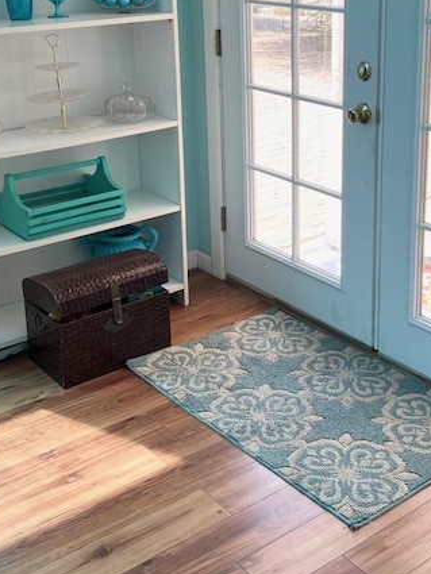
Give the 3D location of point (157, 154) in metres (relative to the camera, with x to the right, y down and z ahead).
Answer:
(-0.23, -0.52, 3.45)

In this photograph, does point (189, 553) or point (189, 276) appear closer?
point (189, 553)

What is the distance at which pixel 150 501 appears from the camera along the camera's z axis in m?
2.47

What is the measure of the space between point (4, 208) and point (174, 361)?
2.61ft

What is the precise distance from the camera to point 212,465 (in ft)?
8.50

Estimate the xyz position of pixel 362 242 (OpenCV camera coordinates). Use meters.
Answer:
(0.50, -0.15, 3.00)

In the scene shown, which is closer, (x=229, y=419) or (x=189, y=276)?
(x=229, y=419)

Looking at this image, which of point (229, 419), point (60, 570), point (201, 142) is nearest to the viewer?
point (60, 570)

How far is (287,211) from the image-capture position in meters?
3.34

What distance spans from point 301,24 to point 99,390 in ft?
4.61

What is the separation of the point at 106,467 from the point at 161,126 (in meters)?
1.26

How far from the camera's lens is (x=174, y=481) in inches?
99.9

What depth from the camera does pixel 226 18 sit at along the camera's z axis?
3.32 meters

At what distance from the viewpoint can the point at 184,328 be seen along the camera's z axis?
3.36m

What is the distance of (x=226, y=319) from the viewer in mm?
3411

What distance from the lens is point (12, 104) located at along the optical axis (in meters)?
3.18

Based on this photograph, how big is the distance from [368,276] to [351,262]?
8 centimetres

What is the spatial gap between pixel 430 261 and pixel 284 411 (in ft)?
2.14

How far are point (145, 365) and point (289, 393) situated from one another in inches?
21.0

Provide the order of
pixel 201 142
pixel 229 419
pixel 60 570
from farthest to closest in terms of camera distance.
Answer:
pixel 201 142 → pixel 229 419 → pixel 60 570

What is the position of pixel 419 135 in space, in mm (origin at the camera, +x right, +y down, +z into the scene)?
(622, -459, 2658)

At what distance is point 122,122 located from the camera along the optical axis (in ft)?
10.7

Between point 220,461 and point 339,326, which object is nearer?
point 220,461
